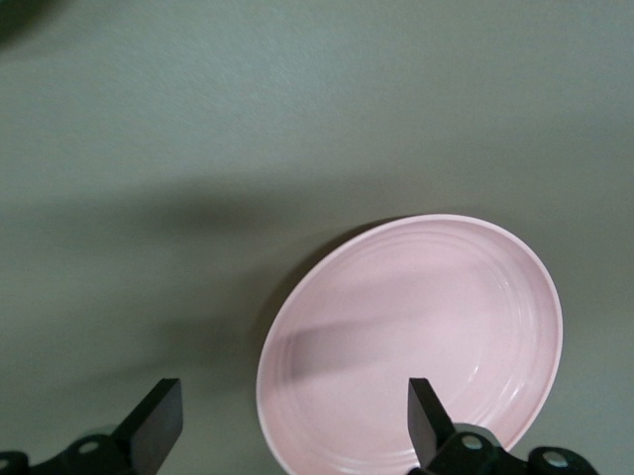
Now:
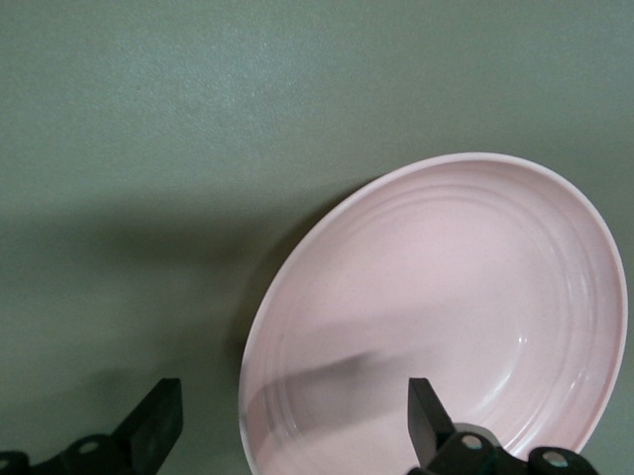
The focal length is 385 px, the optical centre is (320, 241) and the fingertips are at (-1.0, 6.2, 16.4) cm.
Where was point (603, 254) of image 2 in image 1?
[544, 288]
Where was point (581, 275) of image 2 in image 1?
[528, 304]
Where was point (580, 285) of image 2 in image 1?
[527, 313]
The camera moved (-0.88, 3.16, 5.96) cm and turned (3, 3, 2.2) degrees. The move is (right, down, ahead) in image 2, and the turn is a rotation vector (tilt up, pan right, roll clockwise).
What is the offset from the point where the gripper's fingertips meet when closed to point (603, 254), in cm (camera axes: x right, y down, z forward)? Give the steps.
In image 1: (544, 288)
Lens distortion: small
Corrected for the turn = (544, 288) rotated by (-3, -3, -2.2) degrees = (521, 299)
Parallax in x = 521 - 603 = -82 px
Pixels from centre = 521 - 320 = 201 px
Depth = (focal length * move right - pixels from centre * move ahead) / parallax = (385 * (-0.88) - 201 * 5.96) / (-82) = (-338.8 - 1197.96) / (-82) = -1536.76 / (-82) = 18.7 cm
Right of the camera ≈ 13.9 cm
Down from the camera ≈ 0.6 cm
From the fingertips = (right, down, depth) - fingertips = (13.9, 0.6, 18.7) - (-1.0, 6.2, 16.4) = (14.9, -5.6, 2.3) cm
Between the fingers? no
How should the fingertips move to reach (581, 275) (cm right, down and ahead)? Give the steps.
In image 1: (528, 304)
Lens distortion: small
Corrected for the turn = (528, 304) rotated by (-3, -3, -2.2) degrees = (507, 315)
Parallax in x = 507 - 581 = -74 px
Pixels from centre = 507 - 320 = 187 px
Depth = (focal length * move right - pixels from centre * move ahead) / parallax = (385 * (-0.88) - 187 * 5.96) / (-74) = (-338.8 - 1114.52) / (-74) = -1453.32 / (-74) = 19.6 cm
Right of the camera = (x - centre x) * depth / focal length = (581 - 320) * 19.6 / 385 = 13.3 cm
Down from the camera = (y - centre y) * depth / focal length = (275 - 241) * 19.6 / 385 = 1.7 cm
From the fingertips = (right, down, depth) - fingertips = (13.3, 1.7, 19.6) - (-1.0, 6.2, 16.4) = (14.3, -4.5, 3.2) cm
Between the fingers? no
